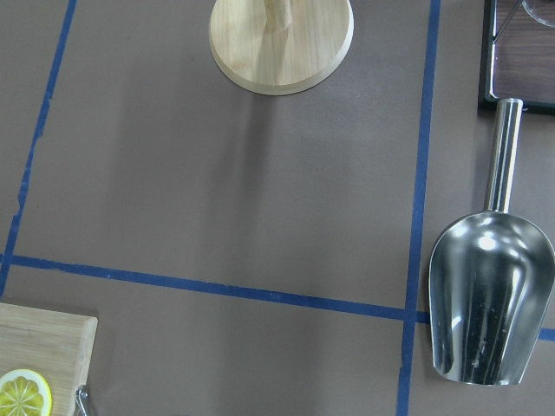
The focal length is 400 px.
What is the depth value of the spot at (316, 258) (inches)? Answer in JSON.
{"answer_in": 14.9}
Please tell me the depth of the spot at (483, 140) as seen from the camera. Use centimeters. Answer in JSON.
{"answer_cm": 38.3}
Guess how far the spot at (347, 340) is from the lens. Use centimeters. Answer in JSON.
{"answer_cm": 36.2}
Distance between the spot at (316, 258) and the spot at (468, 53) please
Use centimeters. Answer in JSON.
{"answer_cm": 25.6}
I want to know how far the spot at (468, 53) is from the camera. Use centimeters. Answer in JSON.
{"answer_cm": 40.1}
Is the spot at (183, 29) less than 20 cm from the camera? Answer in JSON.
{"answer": false}
